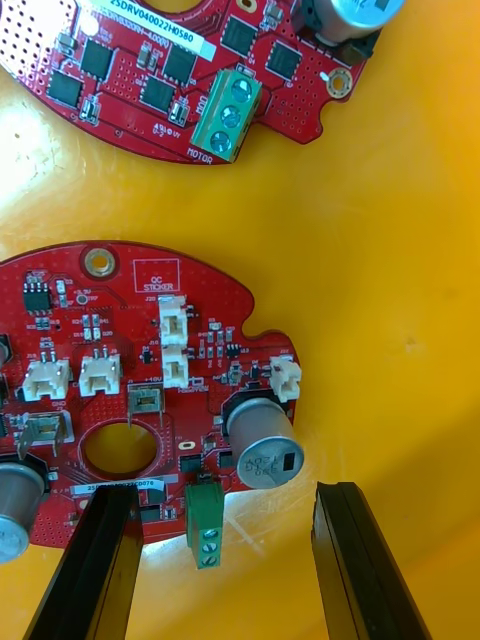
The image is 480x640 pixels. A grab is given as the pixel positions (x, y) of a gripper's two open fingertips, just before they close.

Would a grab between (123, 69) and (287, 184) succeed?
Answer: Yes

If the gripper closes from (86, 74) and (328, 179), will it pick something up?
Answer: Yes

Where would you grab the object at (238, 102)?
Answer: [[152, 81], [283, 149]]

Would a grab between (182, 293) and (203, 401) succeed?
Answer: No

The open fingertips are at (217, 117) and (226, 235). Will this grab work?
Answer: No

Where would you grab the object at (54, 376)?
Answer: [[68, 314], [86, 422]]

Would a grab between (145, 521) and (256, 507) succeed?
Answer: Yes

